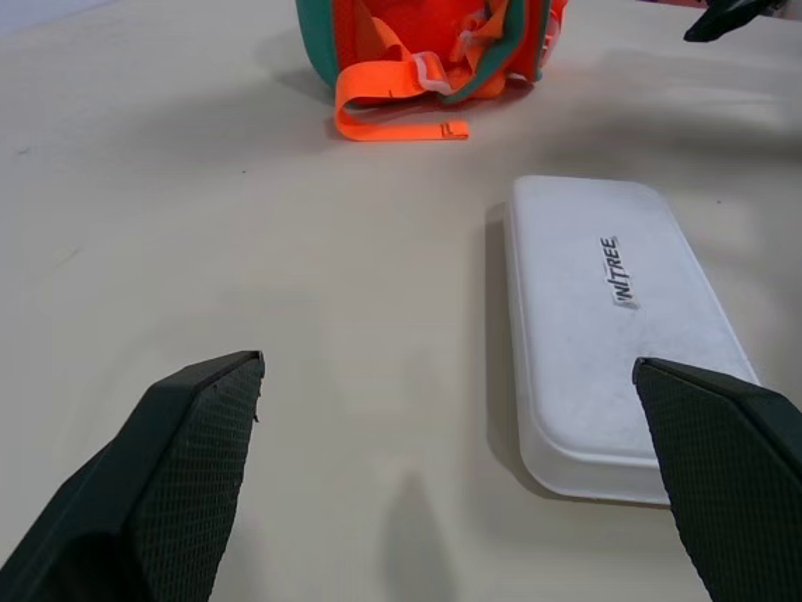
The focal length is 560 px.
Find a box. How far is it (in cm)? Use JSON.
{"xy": [613, 331], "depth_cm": 20.6}
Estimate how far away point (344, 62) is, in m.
0.381
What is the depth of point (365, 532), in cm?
17.8
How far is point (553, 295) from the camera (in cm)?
21.9
